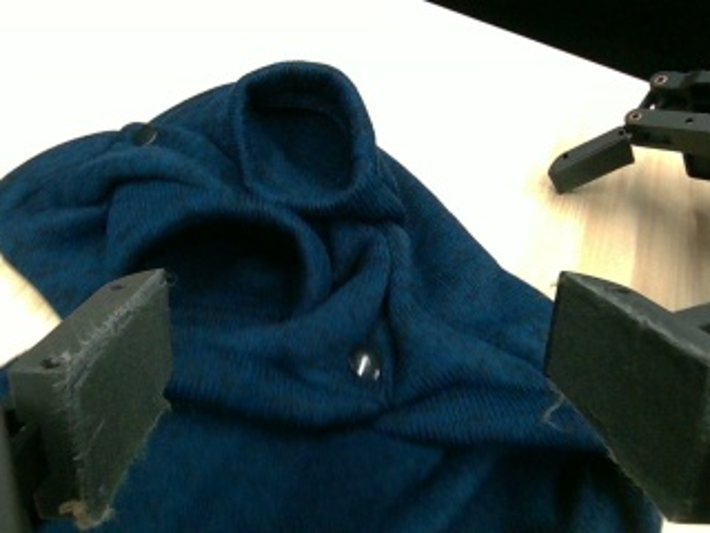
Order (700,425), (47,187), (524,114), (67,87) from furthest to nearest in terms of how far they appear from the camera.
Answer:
(524,114), (67,87), (47,187), (700,425)

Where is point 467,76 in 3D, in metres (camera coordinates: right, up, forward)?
(0.076, 0.130, 0.337)

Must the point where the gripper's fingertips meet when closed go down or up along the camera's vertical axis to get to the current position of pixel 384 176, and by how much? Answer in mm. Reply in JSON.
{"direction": "up", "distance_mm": 40}

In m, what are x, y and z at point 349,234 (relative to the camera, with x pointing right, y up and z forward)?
(-0.002, 0.012, 0.179)

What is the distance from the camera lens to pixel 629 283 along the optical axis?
0.26 metres

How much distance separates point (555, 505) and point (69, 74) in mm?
319

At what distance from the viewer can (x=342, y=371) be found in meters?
0.16

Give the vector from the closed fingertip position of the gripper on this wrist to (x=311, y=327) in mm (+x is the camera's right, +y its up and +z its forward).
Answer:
(-15, -13, 48)

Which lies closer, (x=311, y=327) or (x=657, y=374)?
(x=657, y=374)

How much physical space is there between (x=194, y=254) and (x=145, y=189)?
0.099 feet

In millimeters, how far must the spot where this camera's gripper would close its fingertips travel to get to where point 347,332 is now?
52

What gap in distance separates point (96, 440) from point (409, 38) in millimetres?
348

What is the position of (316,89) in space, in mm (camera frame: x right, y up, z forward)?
(-15, 68, 185)

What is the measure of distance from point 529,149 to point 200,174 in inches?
8.34

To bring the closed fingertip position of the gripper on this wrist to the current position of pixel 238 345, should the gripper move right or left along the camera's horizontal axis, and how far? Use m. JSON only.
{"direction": "left", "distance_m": 0.040}

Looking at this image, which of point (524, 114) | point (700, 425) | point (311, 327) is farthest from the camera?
point (524, 114)

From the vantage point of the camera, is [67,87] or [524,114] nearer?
[67,87]

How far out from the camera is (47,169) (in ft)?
0.68

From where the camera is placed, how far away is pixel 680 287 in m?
0.26

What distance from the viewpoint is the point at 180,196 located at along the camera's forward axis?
17.1 centimetres

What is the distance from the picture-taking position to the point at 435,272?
0.665 feet

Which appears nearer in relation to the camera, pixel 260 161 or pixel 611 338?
pixel 611 338

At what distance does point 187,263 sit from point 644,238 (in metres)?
0.25

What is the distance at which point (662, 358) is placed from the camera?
0.07 metres

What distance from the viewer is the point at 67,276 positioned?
7.14 inches

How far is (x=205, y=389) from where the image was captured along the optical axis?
155mm
